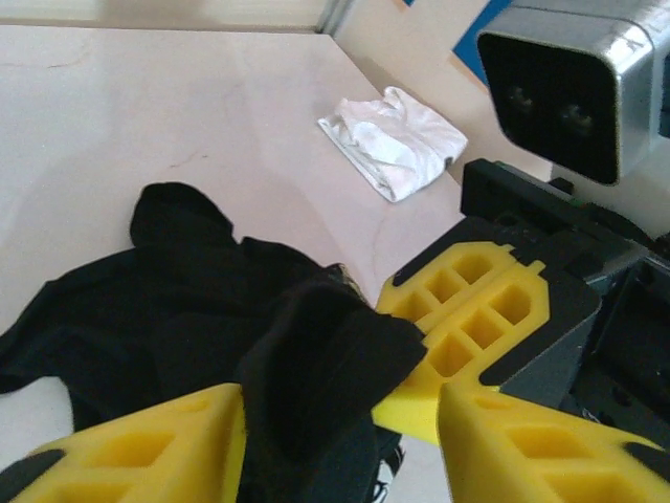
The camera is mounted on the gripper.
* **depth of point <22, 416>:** 10.9 in
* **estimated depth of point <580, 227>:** 4.9 in
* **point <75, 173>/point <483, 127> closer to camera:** Point <75, 173>
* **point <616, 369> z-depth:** 5.3 in
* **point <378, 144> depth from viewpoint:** 22.6 in
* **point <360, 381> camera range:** 3.7 in
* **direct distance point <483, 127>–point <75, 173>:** 24.0 in
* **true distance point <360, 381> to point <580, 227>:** 3.3 in
